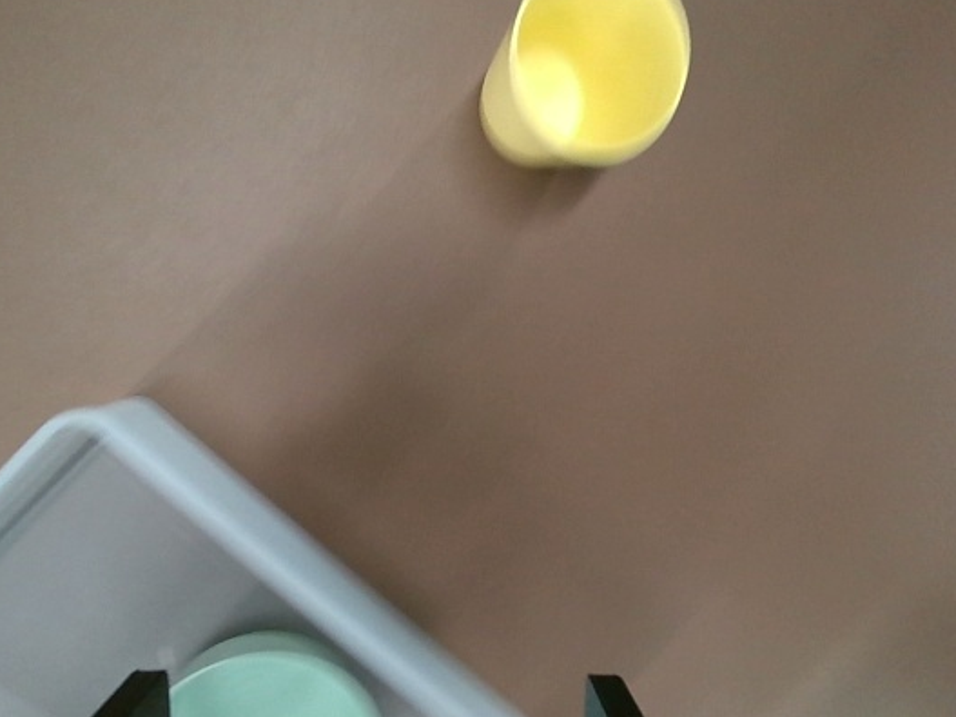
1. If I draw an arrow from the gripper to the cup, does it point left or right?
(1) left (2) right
(2) right
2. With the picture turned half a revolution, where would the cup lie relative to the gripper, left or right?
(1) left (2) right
(1) left
